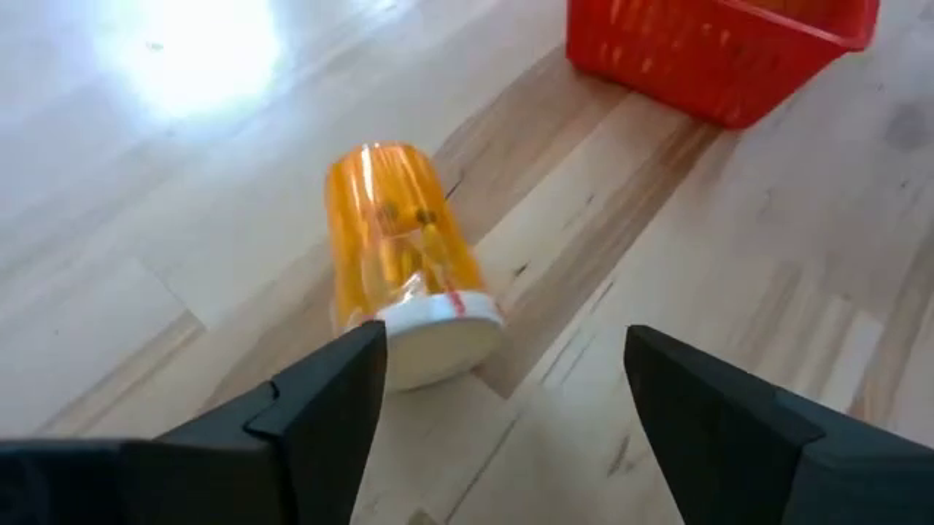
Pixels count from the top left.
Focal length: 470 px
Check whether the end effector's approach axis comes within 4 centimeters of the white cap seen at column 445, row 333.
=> yes
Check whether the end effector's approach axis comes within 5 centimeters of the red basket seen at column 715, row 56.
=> no
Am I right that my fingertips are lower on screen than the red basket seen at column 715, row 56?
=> yes
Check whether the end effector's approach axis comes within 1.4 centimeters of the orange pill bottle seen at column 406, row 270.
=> no
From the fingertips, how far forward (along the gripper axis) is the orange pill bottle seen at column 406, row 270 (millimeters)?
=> 22
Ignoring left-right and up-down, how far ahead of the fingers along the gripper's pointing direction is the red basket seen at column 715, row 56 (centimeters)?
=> 10.3
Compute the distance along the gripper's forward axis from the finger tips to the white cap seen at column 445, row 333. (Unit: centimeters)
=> 1.5
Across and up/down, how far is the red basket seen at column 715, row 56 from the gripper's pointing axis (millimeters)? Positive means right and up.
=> (85, 70)
